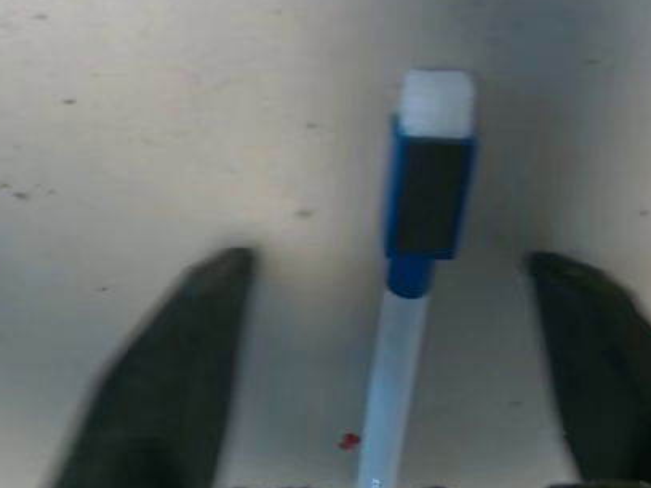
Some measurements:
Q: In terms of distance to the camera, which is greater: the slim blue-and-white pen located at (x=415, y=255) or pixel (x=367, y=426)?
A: Pixel (x=367, y=426).
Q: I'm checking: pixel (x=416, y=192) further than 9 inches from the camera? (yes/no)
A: No.
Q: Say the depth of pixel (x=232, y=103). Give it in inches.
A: Approximately 4.1 inches.
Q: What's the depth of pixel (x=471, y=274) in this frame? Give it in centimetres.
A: Approximately 12.6 centimetres.
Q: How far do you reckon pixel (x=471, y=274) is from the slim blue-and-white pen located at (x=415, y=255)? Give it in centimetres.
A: Approximately 2.0 centimetres.
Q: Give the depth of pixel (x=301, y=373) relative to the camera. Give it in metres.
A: Approximately 0.141 metres.
